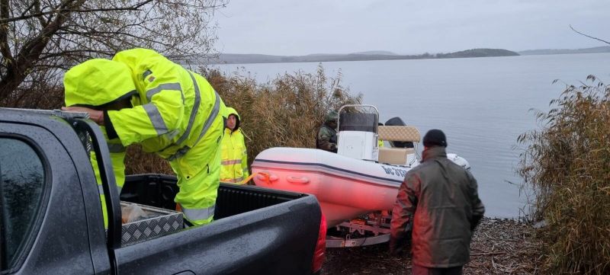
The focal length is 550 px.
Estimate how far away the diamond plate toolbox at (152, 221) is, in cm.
251.4
